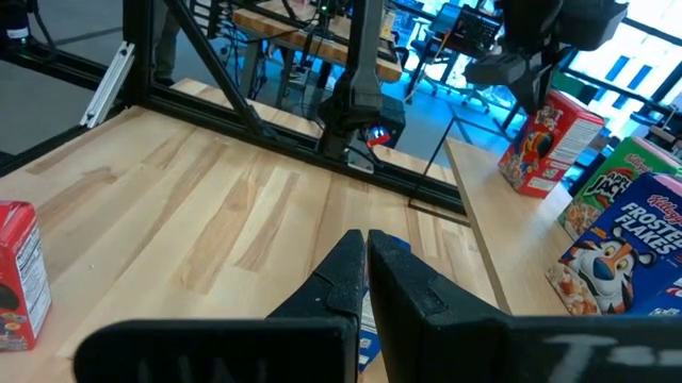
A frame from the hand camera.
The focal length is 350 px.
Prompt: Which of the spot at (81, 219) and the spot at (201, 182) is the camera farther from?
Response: spot at (201, 182)

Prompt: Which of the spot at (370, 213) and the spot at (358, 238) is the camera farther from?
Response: spot at (370, 213)

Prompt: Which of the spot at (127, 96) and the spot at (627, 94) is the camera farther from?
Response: spot at (627, 94)

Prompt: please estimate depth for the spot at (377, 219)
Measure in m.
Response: 0.568

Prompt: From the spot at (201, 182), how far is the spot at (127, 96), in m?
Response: 0.247

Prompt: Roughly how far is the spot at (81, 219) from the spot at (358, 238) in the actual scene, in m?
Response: 0.410

